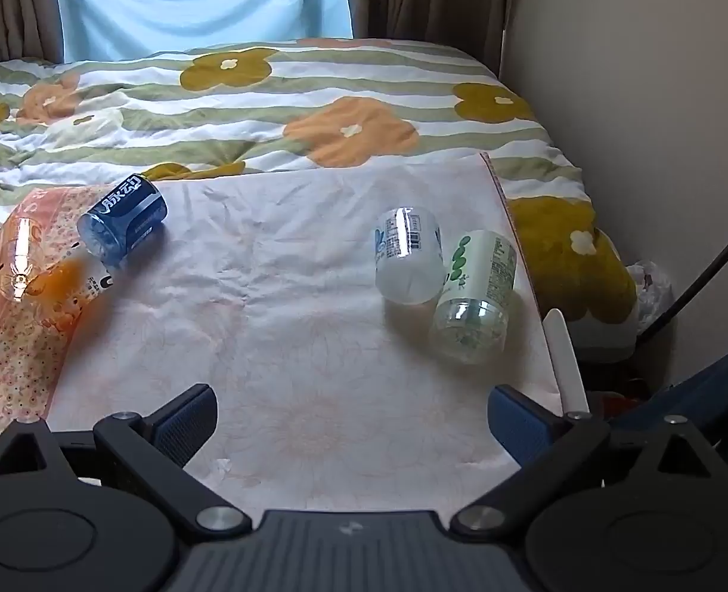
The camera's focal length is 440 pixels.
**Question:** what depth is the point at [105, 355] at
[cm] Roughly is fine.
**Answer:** roughly 36 cm

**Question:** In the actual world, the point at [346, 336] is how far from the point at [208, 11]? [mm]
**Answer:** roughly 1520 mm

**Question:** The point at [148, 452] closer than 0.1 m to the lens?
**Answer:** yep

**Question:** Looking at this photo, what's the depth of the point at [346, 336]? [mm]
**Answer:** roughly 388 mm

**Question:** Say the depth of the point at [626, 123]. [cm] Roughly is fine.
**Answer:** roughly 83 cm

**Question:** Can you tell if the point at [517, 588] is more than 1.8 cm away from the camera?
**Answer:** yep

